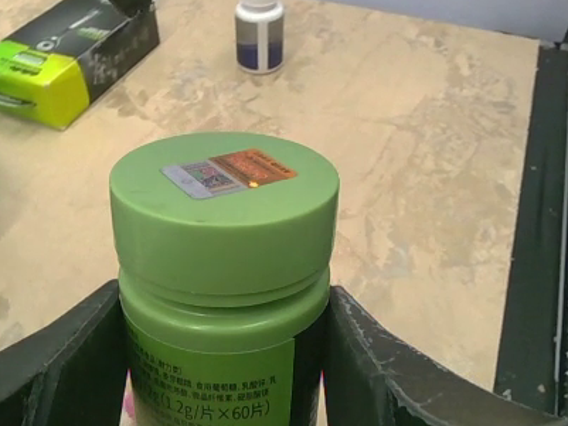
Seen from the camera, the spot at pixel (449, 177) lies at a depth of 49 centimeters.
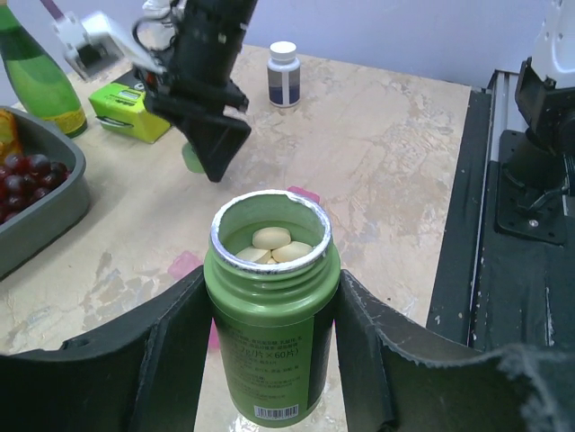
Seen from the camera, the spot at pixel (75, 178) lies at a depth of 37 centimeters.
